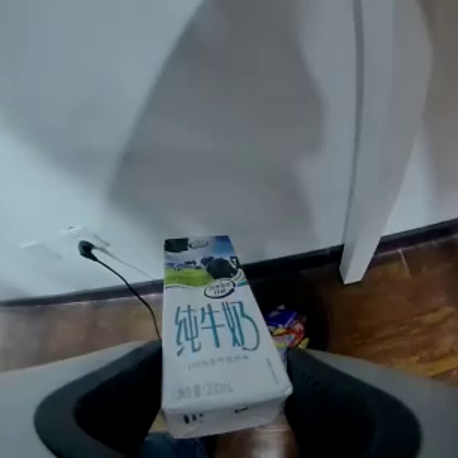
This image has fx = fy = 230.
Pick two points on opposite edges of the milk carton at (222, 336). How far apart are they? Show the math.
Real size ≈ 4.8 cm
Edge pixels: (162, 336), (269, 336)
Size in pixels = 269 − 162 = 107 px
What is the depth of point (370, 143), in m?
0.256
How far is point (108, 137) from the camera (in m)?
0.285
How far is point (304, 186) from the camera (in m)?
0.385
